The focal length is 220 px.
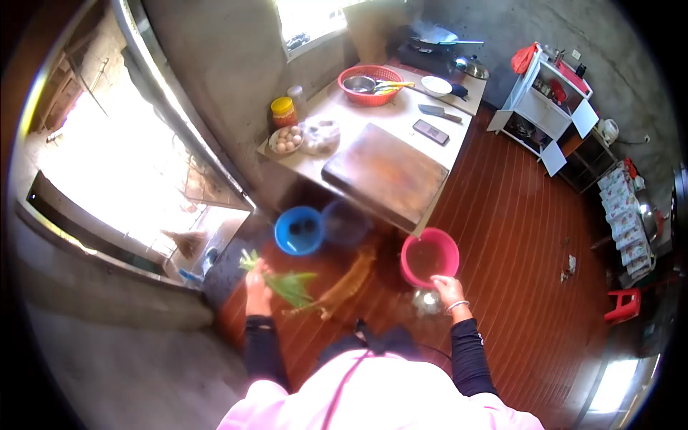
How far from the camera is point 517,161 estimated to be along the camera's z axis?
172.8cm

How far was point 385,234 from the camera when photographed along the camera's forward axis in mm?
1285

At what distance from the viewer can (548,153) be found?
1.52 metres

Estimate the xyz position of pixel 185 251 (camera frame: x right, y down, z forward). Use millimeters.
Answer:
(-1622, 306, 1653)

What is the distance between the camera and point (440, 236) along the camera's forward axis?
114.4 cm

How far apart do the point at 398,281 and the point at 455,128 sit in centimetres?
93.0

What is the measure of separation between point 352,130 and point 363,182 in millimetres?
314

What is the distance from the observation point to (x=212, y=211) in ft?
6.24

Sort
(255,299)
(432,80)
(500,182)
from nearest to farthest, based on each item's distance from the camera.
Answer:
1. (255,299)
2. (432,80)
3. (500,182)

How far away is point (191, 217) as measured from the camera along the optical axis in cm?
172.6

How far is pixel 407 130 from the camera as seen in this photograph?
3.007 ft

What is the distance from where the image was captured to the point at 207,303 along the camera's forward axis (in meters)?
1.22

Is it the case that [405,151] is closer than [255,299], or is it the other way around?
[255,299]

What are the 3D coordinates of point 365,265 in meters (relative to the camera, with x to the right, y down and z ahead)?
(0.060, 0.235, 1.122)

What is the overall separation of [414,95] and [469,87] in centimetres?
41.1

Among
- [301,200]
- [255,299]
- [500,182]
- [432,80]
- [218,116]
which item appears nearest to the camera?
[255,299]

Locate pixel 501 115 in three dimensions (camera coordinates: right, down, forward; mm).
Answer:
(1385, -975, 1561)

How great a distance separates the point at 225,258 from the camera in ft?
4.65

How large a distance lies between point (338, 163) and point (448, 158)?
1.516 ft

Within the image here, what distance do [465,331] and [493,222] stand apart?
4.657 feet

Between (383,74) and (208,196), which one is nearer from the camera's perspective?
(383,74)

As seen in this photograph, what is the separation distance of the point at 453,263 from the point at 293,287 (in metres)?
0.91

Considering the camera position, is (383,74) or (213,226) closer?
(383,74)
